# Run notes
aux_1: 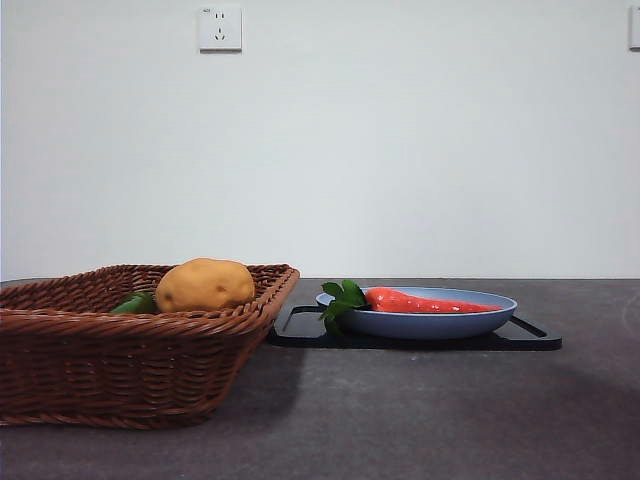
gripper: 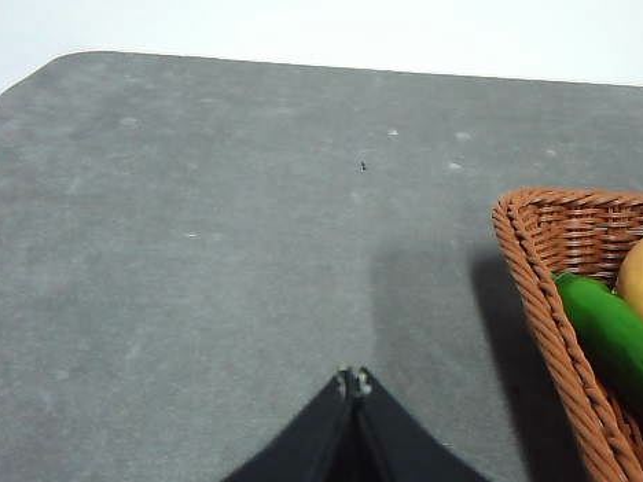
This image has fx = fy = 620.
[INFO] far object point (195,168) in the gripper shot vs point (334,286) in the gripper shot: point (195,168) in the gripper shot
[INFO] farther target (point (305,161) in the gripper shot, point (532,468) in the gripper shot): point (305,161) in the gripper shot
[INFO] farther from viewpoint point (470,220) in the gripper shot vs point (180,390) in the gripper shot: point (470,220) in the gripper shot
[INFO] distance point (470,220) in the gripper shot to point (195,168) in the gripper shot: 21.9 cm
